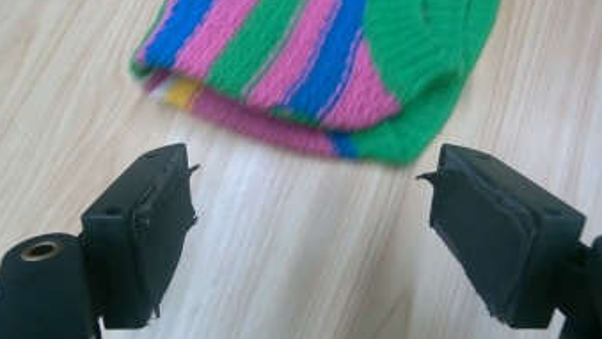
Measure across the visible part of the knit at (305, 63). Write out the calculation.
Physical size ≈ 15.3 cm
Opposite edges: (134, 63), (473, 63)
Apparent size = 473 − 134 = 339 px
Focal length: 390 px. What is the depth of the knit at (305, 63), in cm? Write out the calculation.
Distance = focal length × physical size / apparent size = 390 × 15.3 / 339 = 17.6 cm
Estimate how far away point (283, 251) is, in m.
0.142
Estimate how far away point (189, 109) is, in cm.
17.2
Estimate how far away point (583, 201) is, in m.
0.132
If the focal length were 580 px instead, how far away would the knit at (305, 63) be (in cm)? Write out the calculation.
Distance = focal length × physical size / apparent size = 580 × 15.3 / 339 = 26.2 cm
